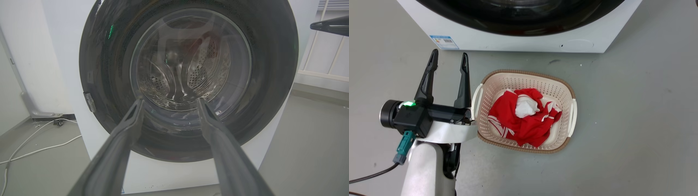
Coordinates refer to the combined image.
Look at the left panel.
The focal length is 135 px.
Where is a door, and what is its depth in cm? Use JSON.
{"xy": [272, 81], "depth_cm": 33.7}
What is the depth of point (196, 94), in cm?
42.5
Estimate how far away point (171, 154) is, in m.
0.409
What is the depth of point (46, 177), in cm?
60.6
